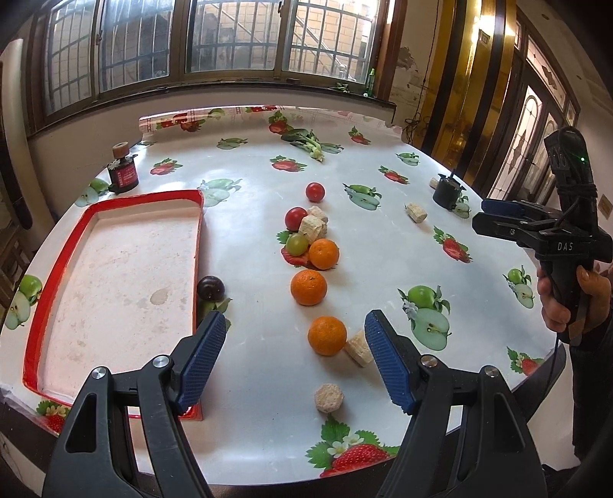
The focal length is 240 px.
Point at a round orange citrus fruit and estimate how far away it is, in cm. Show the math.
Location: (324, 251)
Edge pixels: (313, 243), (334, 264)
Apparent span = √((334 - 313)² + (264 - 243)²) = 30 px
Actual span ≈ 3.4 cm
Depth = focal length · actual span / apparent span = 240 · 3.4 / 30 = 27.2 cm
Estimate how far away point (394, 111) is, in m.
1.277
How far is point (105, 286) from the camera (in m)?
0.210
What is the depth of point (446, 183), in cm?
42.5
